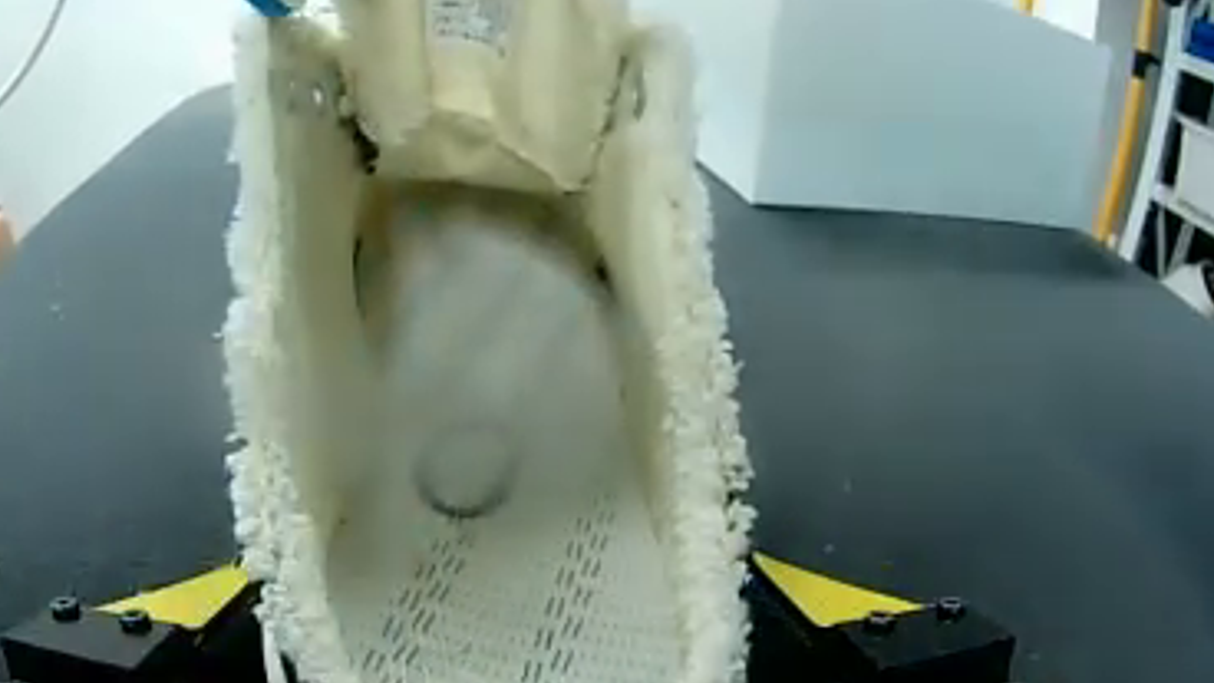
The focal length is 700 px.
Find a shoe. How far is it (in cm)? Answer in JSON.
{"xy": [565, 463], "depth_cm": 14.1}
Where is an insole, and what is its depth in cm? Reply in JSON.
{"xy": [506, 615], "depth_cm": 11.0}
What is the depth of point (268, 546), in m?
0.08
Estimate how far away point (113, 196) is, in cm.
33.6
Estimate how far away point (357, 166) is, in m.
0.16
